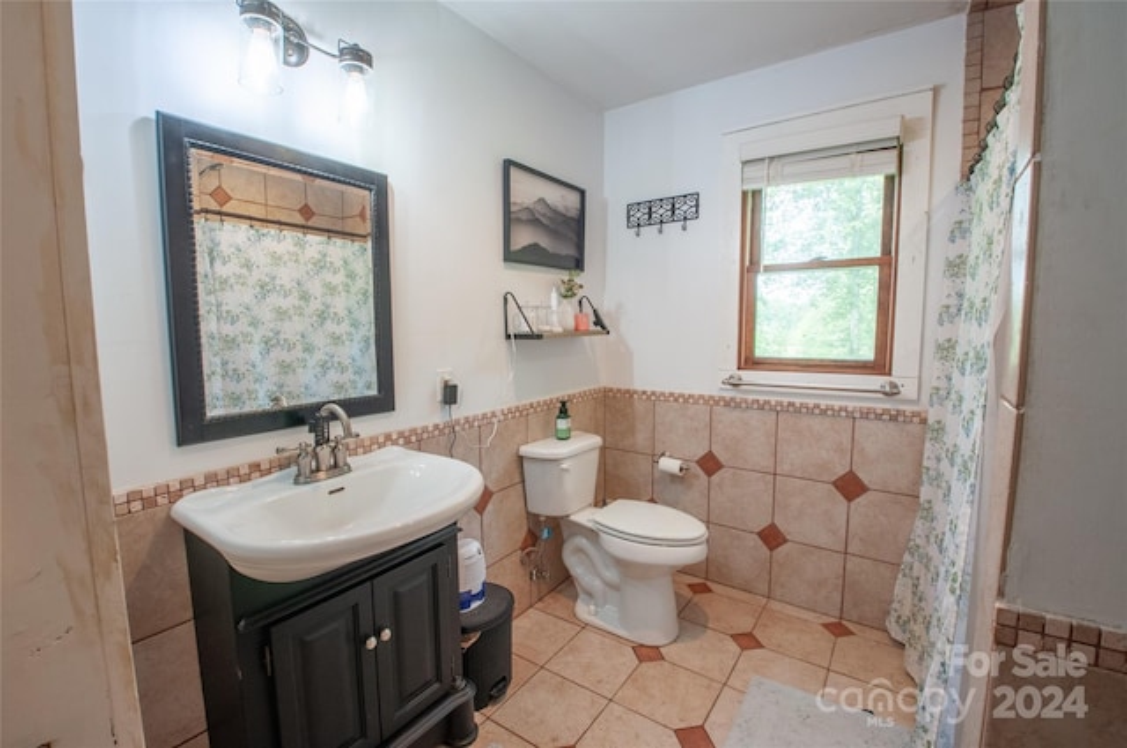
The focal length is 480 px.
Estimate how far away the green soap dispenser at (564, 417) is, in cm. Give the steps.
Edges: (563, 399), (563, 440)
Actual size ≈ 18.7 cm
Size in pixels = 440 - 399 = 41 px
Distance = focal length * actual size / size in pixels = 480 * 18.7 / 41 = 218.9 cm
